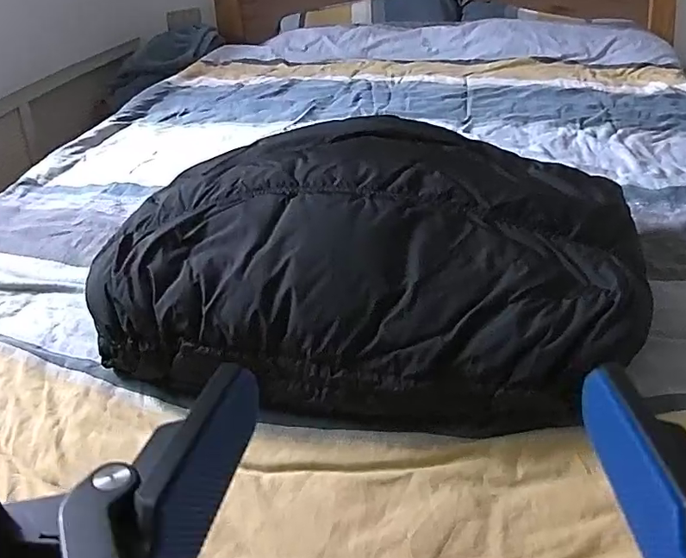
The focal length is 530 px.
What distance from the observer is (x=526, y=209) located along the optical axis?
471 millimetres

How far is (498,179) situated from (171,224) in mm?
325

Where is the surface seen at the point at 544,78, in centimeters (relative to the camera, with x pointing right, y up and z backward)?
(55.1, 55.4, -131.6)

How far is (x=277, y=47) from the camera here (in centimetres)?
167.0

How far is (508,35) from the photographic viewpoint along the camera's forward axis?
59.41 inches

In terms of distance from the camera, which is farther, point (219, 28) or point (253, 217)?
point (219, 28)

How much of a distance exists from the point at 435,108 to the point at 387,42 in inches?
24.44

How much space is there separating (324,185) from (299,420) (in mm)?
216

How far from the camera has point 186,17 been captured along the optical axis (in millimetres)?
2047

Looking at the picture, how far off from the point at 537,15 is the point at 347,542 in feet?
6.074

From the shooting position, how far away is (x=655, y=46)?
1380 mm

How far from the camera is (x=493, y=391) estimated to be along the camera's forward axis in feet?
1.281

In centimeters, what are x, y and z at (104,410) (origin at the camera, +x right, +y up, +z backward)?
(-23.9, -13.2, -47.8)

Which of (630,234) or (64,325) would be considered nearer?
(630,234)

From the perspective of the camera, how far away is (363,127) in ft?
1.940

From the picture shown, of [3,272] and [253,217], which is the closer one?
[253,217]

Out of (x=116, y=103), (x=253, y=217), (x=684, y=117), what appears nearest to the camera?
(x=253, y=217)

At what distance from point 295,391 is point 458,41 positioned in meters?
1.462

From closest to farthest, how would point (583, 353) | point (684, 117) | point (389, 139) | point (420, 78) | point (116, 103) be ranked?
1. point (583, 353)
2. point (389, 139)
3. point (684, 117)
4. point (420, 78)
5. point (116, 103)

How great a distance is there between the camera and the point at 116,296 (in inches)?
18.32

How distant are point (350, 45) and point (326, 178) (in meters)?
1.314

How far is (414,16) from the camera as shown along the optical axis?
1704 mm

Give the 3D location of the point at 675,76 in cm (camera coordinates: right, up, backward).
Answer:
(97.5, 59.3, -125.7)
